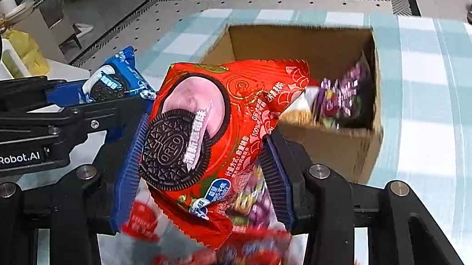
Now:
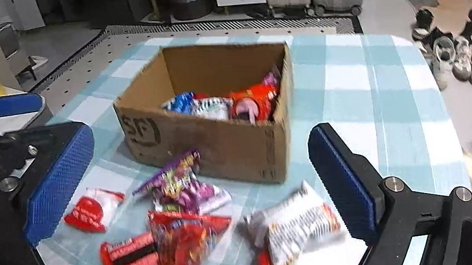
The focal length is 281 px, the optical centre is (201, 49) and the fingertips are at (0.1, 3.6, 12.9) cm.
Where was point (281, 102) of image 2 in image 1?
[377, 106]
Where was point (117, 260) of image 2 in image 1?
out of view
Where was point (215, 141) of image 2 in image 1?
[298, 148]
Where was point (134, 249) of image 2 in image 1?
out of view
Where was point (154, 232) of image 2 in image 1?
[219, 253]
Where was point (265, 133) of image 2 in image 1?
[361, 145]
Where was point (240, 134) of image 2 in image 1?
[330, 143]
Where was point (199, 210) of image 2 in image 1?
[269, 224]
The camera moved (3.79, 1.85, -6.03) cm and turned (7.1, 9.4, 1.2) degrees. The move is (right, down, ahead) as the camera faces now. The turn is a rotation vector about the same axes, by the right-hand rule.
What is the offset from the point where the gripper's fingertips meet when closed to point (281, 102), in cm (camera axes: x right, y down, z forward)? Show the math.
Same point in image 1: (377, 106)
Lens distortion: too large to triangulate
Depth ≈ 28.2 cm
Right of the camera ≈ 8.4 cm
Down from the camera ≈ 5.5 cm
Offset = (right, down, depth) - fingertips = (8.4, 5.5, 28.2) - (0.1, 3.6, 12.9) = (8.3, 1.9, 15.3) cm
If I closed now, would that point be between the fingertips? no
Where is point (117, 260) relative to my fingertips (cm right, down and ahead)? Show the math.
Same point in image 1: out of view, so can't triangulate
Depth ≈ 22.1 cm
Right of the camera ≈ -8.7 cm
Down from the camera ≈ 22.0 cm
Offset = (right, down, depth) - fingertips = (-8.7, 22.0, 22.1) - (0.1, 3.6, 12.9) = (-8.8, 18.4, 9.2) cm
If I closed now, would that point be between the fingertips? no
